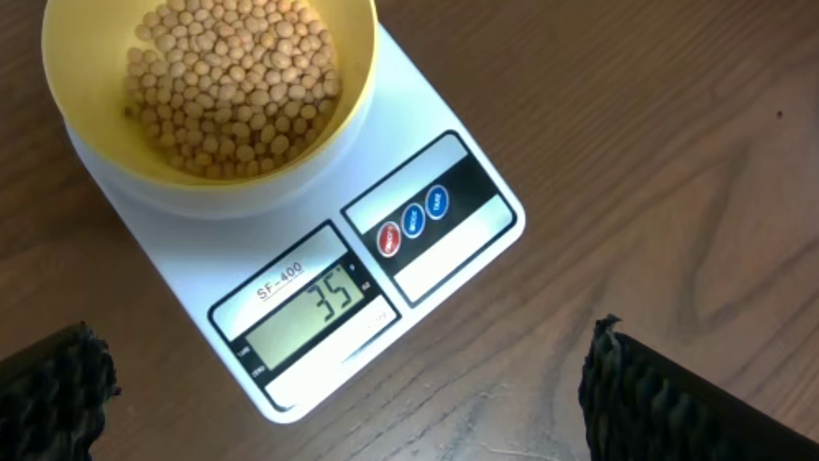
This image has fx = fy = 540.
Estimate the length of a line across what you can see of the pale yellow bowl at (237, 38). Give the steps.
Physical size ≈ 11.8 cm
Edges: (43, 38), (375, 38)
Size in the image = 375 - 43 = 332 px
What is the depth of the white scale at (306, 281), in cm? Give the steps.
Physical size ≈ 15.1 cm
Edges: (171, 288), (437, 94)
Size in the image = sqrt((437 - 171)^2 + (288 - 94)^2) = 329 px
Depth = focal length * physical size / size in the image = 540 * 15.1 / 329 = 24.8 cm
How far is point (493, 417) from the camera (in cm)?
24.9
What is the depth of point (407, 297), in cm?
24.2
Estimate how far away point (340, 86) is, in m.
0.228
